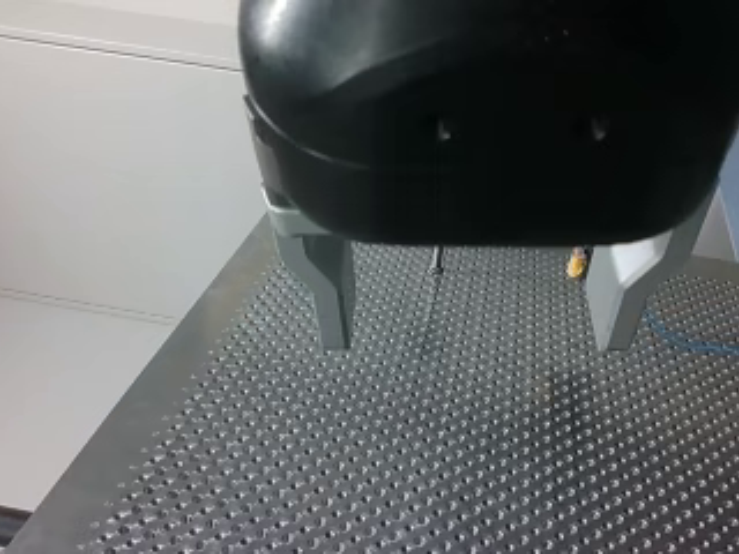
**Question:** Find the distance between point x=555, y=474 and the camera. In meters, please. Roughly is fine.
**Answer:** Maybe 0.61 meters.

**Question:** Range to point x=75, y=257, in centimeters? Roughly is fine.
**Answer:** The camera is 182 centimeters from point x=75, y=257.

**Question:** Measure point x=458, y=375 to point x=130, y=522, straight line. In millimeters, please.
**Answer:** My estimate is 334 millimeters.

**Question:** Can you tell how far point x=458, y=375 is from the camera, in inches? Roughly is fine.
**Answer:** The depth is 28 inches.

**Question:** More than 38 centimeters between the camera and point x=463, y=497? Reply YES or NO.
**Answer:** YES

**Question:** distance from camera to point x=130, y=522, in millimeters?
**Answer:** It's about 545 millimeters away.

